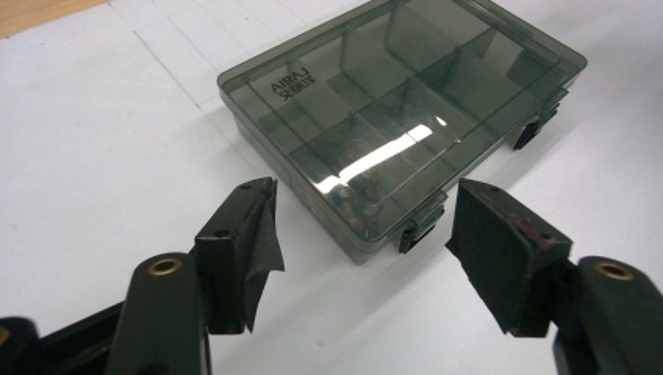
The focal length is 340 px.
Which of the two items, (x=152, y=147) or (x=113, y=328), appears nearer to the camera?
(x=113, y=328)

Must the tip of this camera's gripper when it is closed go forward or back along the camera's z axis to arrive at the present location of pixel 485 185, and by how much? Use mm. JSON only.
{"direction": "back", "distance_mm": 19}

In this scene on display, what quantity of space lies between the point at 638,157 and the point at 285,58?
259 millimetres

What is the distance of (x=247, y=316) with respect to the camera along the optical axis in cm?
7.7

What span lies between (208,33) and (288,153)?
0.176 metres

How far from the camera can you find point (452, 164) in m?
0.176

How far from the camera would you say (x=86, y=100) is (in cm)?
24.1

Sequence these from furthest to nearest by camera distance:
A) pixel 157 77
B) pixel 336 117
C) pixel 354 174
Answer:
pixel 157 77, pixel 336 117, pixel 354 174

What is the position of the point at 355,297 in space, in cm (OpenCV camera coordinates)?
(1.4, 6.0, 18.2)

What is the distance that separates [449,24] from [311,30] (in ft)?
0.339

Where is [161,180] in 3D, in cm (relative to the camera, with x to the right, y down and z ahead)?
(-10.6, -0.4, 21.2)

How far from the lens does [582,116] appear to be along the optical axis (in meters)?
0.259

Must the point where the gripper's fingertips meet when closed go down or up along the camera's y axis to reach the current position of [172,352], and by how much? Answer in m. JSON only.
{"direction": "down", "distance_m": 0.018}

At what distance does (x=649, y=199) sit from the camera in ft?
0.737

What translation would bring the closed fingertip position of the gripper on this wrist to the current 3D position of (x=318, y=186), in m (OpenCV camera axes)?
(-0.017, -0.007, 0.053)

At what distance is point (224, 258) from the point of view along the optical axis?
7.1 centimetres

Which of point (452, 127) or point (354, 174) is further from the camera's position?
point (452, 127)

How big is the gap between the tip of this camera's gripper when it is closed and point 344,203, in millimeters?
48

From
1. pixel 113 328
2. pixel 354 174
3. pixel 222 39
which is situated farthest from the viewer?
pixel 222 39

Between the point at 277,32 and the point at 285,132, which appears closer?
the point at 285,132

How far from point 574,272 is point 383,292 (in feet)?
0.415

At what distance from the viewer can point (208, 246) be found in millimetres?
70

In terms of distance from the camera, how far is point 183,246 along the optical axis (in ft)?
0.630

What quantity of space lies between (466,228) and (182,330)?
73mm

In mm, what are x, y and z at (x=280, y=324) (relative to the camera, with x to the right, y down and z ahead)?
(-25, 70, 173)

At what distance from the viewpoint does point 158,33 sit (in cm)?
27.9

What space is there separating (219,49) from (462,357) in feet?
0.897
